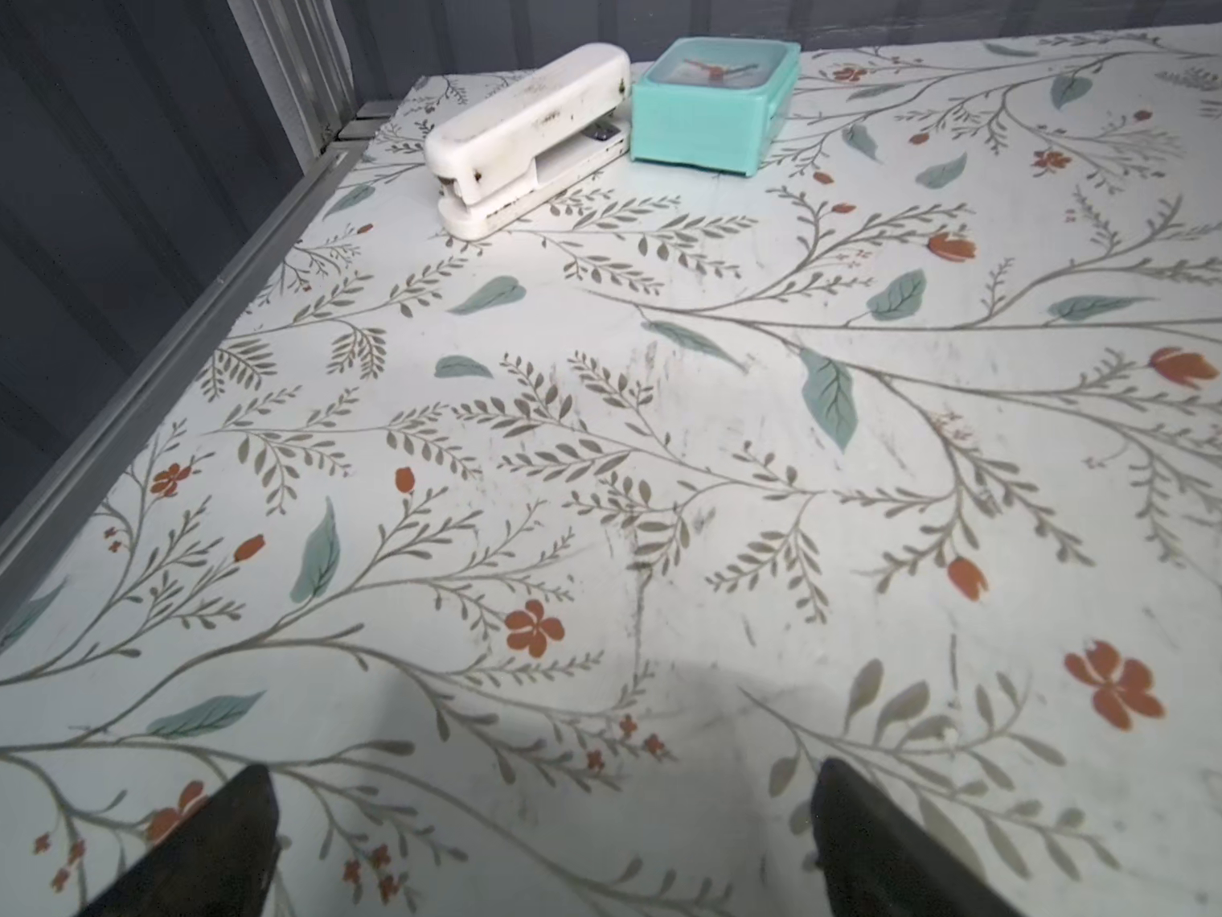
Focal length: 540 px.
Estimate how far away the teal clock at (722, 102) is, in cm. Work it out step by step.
True size ≈ 6.4 cm
Opposite edges: (632, 90), (784, 111)
Size in the image = sqrt((784 - 632)^2 + (111 - 90)^2) = 153 px
Distance = focal length * true size / size in the image = 540 * 6.4 / 153 = 22.6 cm
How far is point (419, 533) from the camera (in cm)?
16.1
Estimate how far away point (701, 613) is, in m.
0.136
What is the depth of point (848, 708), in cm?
12.0
